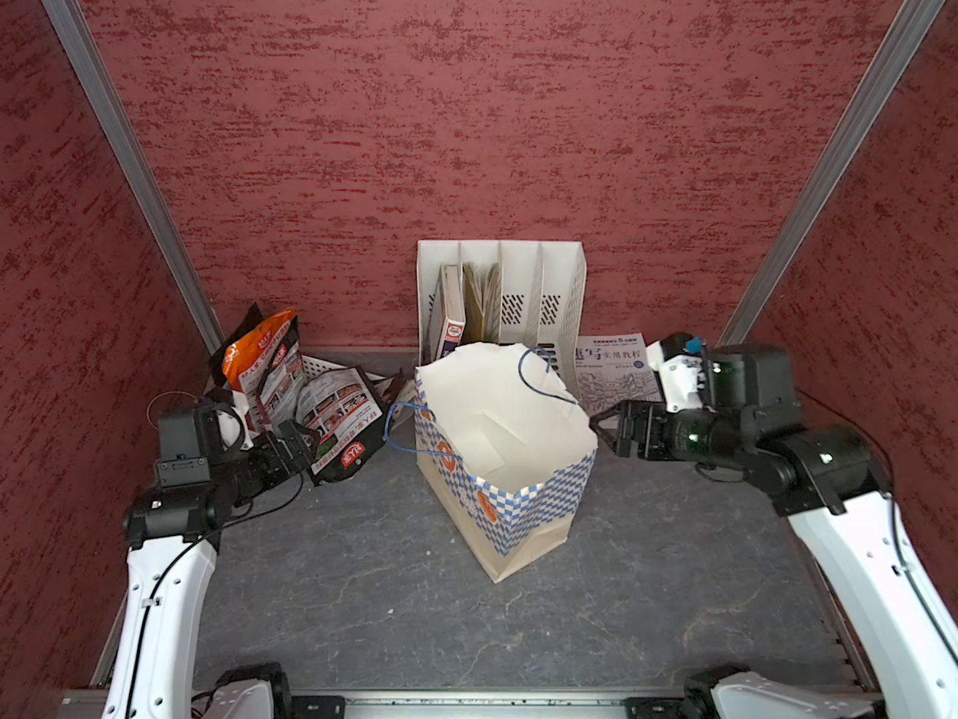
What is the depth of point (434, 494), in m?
0.978
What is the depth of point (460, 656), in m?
0.818
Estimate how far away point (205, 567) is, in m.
0.492
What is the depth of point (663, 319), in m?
1.197
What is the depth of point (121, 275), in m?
0.902
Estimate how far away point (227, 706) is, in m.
0.580
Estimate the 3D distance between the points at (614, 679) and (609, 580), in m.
0.155
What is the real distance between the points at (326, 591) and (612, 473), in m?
0.573
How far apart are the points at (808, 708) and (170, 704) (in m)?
0.583
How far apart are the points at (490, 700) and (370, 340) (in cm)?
79.5
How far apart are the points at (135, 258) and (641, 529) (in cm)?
103.9
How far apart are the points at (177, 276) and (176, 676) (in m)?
0.872
